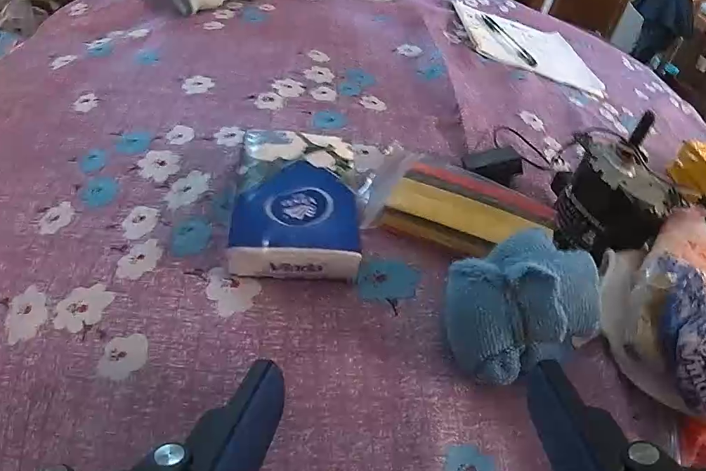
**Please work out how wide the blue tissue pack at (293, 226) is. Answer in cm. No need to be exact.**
5 cm

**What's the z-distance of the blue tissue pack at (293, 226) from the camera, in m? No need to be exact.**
0.16 m

